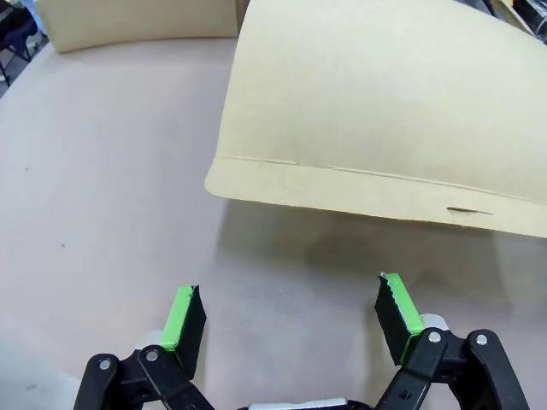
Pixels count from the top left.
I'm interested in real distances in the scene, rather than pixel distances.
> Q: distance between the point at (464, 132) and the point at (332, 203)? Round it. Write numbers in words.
Eight centimetres.
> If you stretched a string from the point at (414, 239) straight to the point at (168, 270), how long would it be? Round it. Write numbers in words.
Fifteen centimetres.
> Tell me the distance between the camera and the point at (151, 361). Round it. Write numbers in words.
Eight centimetres.
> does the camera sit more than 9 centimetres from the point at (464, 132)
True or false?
True.
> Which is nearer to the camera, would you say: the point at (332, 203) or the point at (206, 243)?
The point at (332, 203).
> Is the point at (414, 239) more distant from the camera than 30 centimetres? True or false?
False.
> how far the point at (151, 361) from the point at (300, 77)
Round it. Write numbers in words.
Fourteen centimetres.
